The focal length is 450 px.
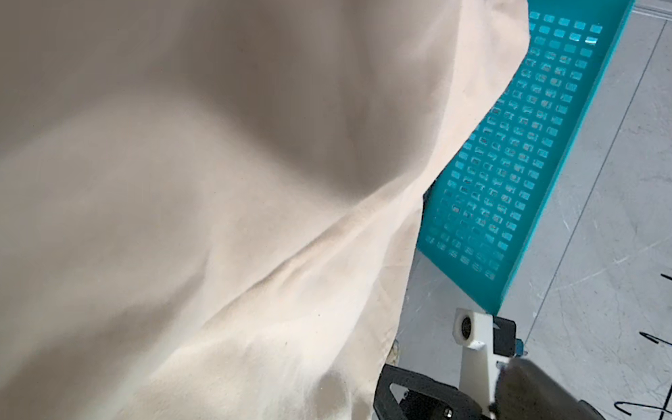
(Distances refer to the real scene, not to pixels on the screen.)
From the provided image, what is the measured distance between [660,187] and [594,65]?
347mm

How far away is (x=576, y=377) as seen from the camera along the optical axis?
0.746 meters

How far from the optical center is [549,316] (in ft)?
2.472

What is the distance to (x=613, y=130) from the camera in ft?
2.315

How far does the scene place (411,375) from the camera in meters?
0.427

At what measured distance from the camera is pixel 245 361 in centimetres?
15.7

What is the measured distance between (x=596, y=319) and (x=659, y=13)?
412 millimetres

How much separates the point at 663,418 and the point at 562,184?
30.6 cm

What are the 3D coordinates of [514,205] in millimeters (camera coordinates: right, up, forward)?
(167, 9, 468)

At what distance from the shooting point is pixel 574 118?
437 mm

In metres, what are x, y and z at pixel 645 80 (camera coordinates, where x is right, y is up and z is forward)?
(0.433, 0.177, 0.687)

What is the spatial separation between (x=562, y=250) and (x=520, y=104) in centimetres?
34.5

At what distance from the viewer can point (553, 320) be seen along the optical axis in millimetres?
752

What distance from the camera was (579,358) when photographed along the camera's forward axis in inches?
29.25

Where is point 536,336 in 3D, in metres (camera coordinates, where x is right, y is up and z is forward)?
(0.291, -0.168, 0.761)

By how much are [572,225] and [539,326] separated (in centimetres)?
15.0

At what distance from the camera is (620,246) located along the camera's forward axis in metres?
0.715

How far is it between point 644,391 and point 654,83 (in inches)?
15.51
